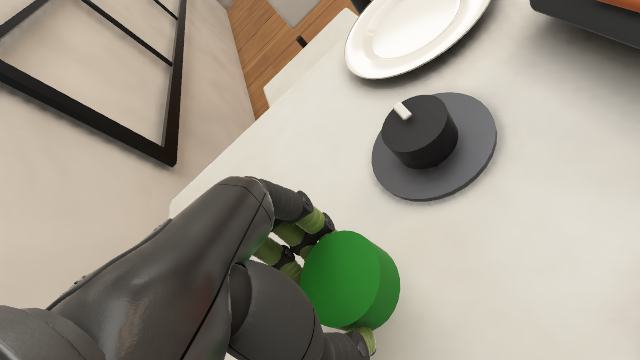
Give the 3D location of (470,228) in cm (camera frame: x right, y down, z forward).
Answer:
(11.1, 3.6, 22.1)

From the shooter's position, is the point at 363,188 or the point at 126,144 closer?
the point at 363,188

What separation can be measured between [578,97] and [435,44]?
0.139 m

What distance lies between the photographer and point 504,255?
201mm

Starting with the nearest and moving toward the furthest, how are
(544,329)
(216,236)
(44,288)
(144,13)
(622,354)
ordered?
1. (216,236)
2. (622,354)
3. (544,329)
4. (44,288)
5. (144,13)

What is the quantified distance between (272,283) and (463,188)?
0.630 ft

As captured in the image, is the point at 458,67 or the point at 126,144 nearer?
the point at 458,67

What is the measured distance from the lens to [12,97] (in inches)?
30.29

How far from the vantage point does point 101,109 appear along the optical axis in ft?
3.262

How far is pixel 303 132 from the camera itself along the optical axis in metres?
0.403

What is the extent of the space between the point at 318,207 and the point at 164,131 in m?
1.014

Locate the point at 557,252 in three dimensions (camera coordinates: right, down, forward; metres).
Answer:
(0.146, 0.044, 0.185)

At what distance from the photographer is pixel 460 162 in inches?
9.55

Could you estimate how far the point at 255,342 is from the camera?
91mm

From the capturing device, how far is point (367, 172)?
0.999 ft

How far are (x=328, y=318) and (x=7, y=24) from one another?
1233 millimetres

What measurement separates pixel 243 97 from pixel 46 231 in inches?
69.81

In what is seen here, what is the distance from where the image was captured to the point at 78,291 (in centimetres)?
7.1

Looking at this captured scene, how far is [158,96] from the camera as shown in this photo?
4.341ft

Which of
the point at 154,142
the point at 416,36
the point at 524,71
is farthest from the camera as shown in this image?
the point at 154,142

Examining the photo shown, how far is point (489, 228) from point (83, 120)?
104.9cm

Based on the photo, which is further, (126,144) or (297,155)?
(126,144)

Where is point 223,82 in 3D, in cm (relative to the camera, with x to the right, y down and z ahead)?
(-67.7, -68.4, 211.3)
